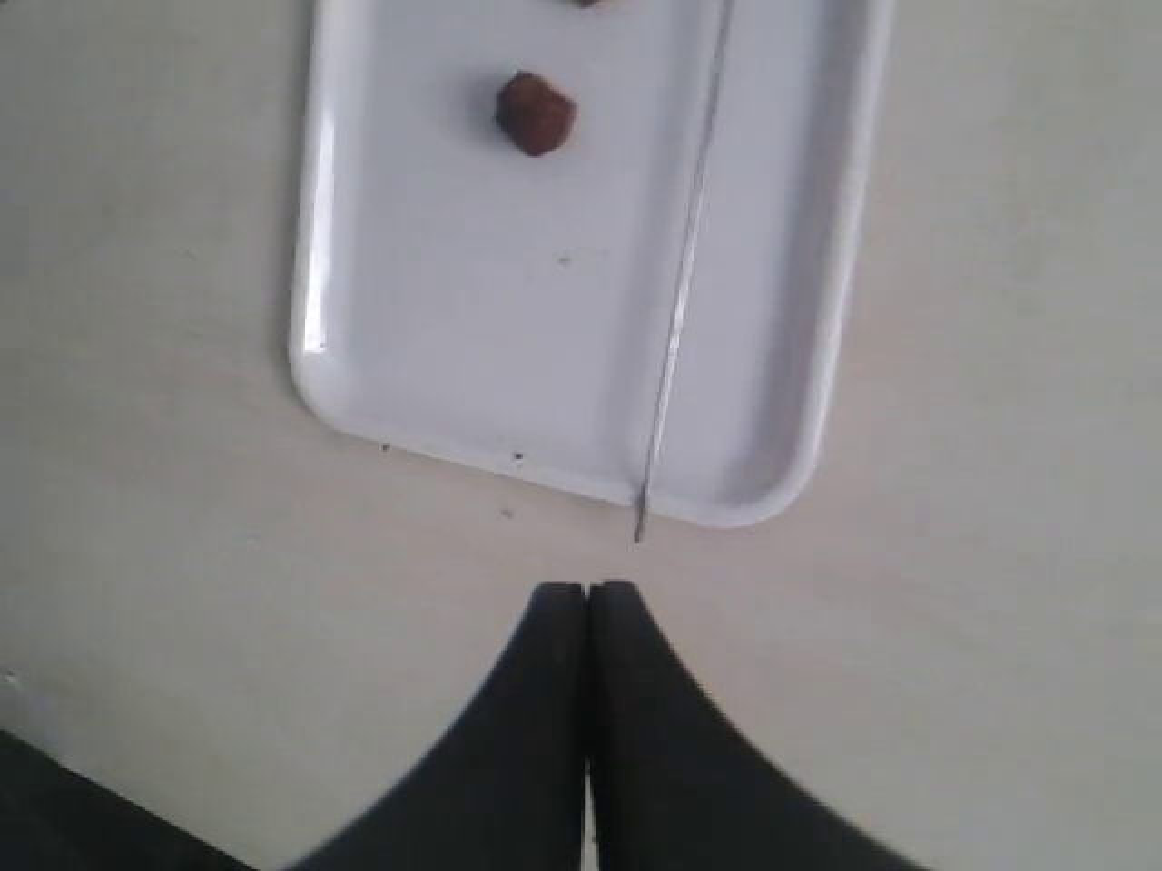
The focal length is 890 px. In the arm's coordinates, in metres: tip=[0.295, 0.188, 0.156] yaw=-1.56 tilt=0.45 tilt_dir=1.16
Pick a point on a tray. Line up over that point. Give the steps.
Tray: pixel (485, 289)
Going straight down, the gripper lands at: (791, 430)
Offset right in the image ≈ -0.107 m
Offset up in the image ≈ 0.038 m
Image right, in the arm's axes = (cos(yaw), sin(yaw)) = (cos(-1.56), sin(-1.56)) = (0.011, -1.000)
Image up, in the arm's axes = (-sin(yaw), cos(yaw)) = (1.000, 0.011)
Move = offset right · image right + offset up · image up = -0.107 · (0.011, -1.000) + 0.038 · (1.000, 0.011) = (0.037, 0.107) m
New position = tip + move = (0.295, 0.188) + (0.037, 0.107) = (0.332, 0.295) m
Distance to move = √(0.037² + 0.107²) = 0.113 m
Lined up before the move (within 0.02 m)? 0.113 ≥ 0.02, so no
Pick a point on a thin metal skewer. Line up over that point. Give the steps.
Thin metal skewer: pixel (659, 425)
Going straight down, the gripper lands at: (791, 430)
Offset right in the image ≈ -0.042 m
Offset up in the image ≈ -0.003 m
Image right, in the arm's axes = (cos(yaw), sin(yaw)) = (cos(-1.56), sin(-1.56)) = (0.011, -1.000)
Image up, in the arm's axes = (-sin(yaw), cos(yaw)) = (1.000, 0.011)
Move = offset right · image right + offset up · image up = -0.042 · (0.011, -1.000) + (-0.003) · (1.000, 0.011) = (-0.003, 0.042) m
New position = tip + move = (0.295, 0.188) + (-0.003, 0.042) = (0.292, 0.230) m
Distance to move = √((-0.003)² + 0.042²) = 0.042 m
Lined up before the move (within 0.02 m)? 0.042 ≥ 0.02, so no
